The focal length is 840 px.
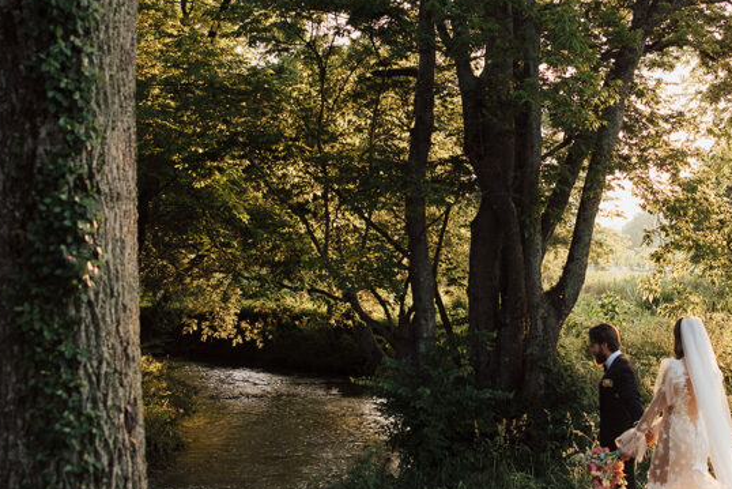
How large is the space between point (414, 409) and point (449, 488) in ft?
3.75

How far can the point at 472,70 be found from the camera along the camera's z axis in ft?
39.9

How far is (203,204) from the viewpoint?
56.5 ft

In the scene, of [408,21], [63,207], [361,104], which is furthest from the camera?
[361,104]

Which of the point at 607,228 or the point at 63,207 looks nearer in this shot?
the point at 63,207

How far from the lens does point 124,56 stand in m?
5.00

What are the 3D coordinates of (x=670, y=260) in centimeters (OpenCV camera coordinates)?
(514, 28, 1378)

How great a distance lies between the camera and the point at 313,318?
1966 centimetres

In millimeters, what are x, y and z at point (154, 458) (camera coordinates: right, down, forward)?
(-3699, 3755, 15344)

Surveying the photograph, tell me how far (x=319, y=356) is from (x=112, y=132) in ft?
68.0

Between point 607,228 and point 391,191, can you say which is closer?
point 391,191

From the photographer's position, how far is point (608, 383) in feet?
24.4

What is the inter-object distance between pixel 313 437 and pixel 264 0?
28.9ft

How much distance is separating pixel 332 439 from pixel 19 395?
1248 centimetres

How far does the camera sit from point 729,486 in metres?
6.21

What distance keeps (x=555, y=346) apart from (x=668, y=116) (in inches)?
186

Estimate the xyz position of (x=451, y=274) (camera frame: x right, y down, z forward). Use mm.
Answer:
(1601, 548, 15538)

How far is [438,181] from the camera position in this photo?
1280cm

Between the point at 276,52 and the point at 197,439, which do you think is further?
the point at 197,439

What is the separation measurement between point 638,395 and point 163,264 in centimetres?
1343

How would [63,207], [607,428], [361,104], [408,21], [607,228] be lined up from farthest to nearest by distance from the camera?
[607,228], [361,104], [408,21], [607,428], [63,207]

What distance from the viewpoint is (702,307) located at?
15.7m

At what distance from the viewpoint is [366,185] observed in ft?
42.8
